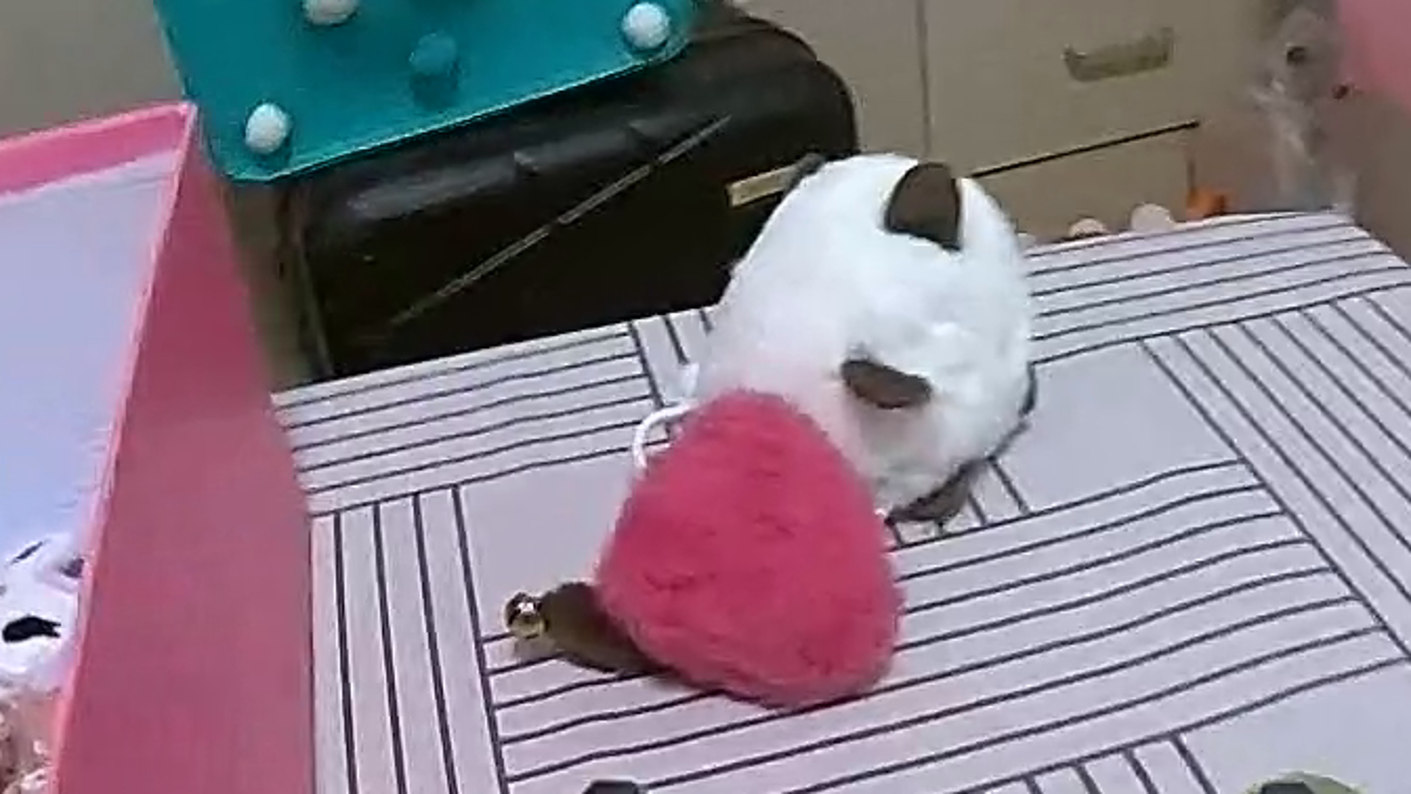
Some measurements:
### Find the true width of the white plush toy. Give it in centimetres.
~7.1 cm

